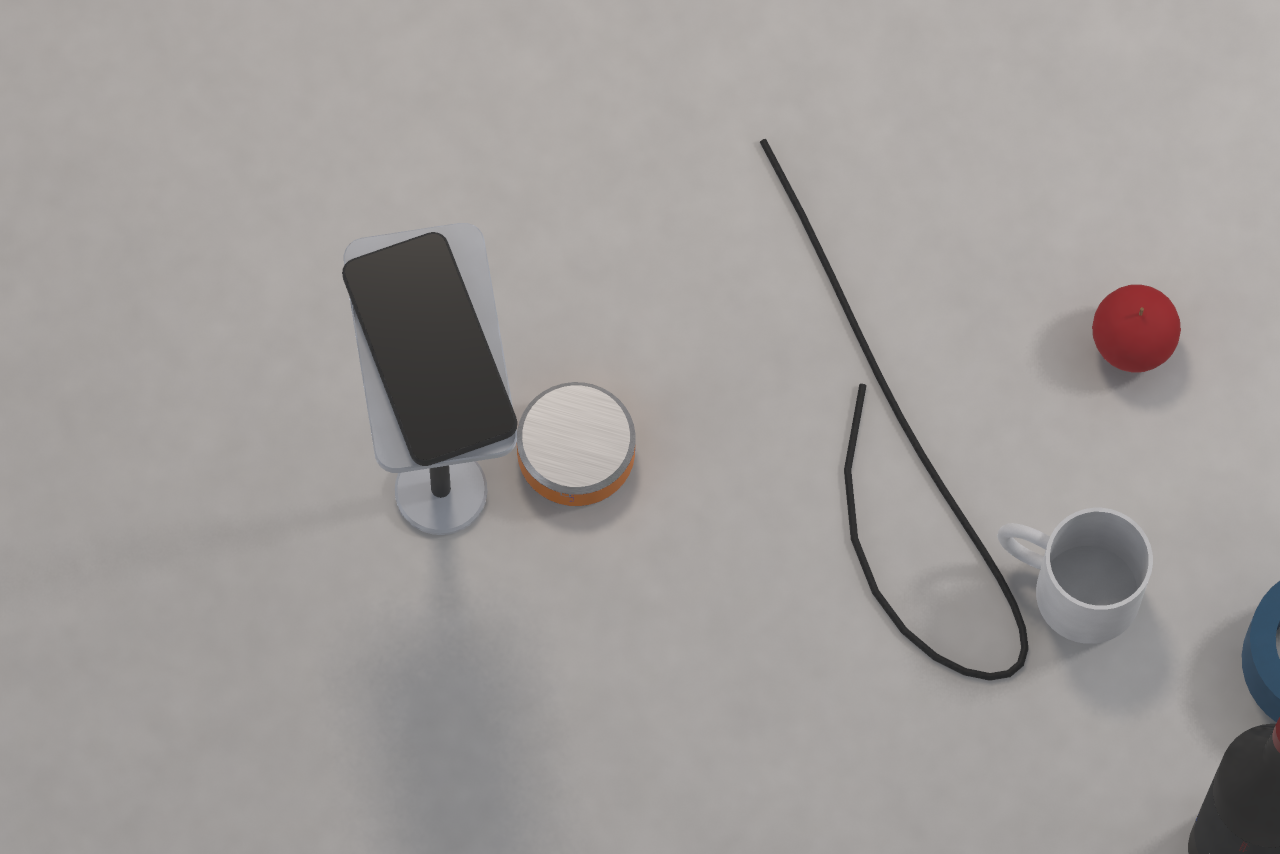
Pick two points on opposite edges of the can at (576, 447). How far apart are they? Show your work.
Physical span: about 8.9 cm
Endpoints: (576, 382), (576, 505)
Span in pixels = 505 - 382 = 123 px
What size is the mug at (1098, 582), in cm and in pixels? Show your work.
Physical span: about 9.0 cm
Endpoints: (1062, 520), (1125, 629)
Span in pixels = sqrt((1125 - 1062)^2 + (629 - 520)^2) = 126 px
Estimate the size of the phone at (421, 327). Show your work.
Physical span: about 15.3 cm
Endpoints: (390, 246), (469, 451)
Span in pixels = sqrt((469 - 390)^2 + (451 - 246)^2) = 220 px
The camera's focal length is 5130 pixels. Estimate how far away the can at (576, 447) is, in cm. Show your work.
Depth = focal length * physical span / span in pixels = 5130 * 8.9 / 123 = 371.2 cm
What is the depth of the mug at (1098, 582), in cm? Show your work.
Depth = focal length * physical span / span in pixels = 5130 * 9.0 / 126 = 366.4 cm
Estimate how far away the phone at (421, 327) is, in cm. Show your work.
Depth = focal length * physical span / span in pixels = 5130 * 15.3 / 220 = 356.8 cm
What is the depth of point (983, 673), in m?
3.636
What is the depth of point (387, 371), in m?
3.383
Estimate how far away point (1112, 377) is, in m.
3.718
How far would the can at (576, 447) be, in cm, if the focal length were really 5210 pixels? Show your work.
Depth = focal length * physical span / span in pixels = 5210 * 8.9 / 123 = 377.0 cm
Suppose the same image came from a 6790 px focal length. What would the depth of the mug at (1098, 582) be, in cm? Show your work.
Depth = focal length * physical span / span in pixels = 6790 * 9.0 / 126 = 485.0 cm
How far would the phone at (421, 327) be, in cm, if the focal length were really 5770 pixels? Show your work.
Depth = focal length * physical span / span in pixels = 5770 * 15.3 / 220 = 401.3 cm
